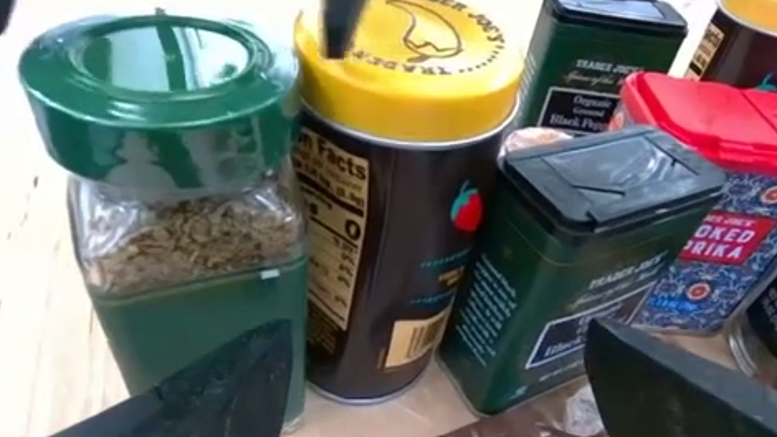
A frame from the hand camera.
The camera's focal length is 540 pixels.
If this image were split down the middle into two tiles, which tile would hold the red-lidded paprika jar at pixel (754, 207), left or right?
right
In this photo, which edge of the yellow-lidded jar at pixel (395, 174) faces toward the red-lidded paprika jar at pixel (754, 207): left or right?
right
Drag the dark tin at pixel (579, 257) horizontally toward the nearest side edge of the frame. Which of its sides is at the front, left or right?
right
